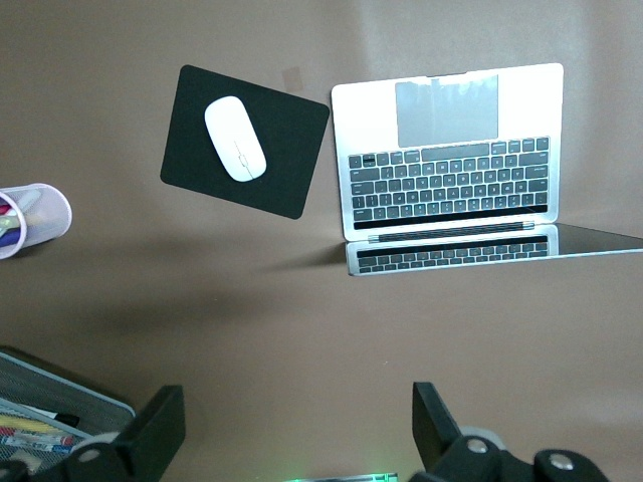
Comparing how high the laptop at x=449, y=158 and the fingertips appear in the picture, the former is higher.
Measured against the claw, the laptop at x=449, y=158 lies right.
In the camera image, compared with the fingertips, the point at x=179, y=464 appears lower.
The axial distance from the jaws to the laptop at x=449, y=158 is 0.38 m.
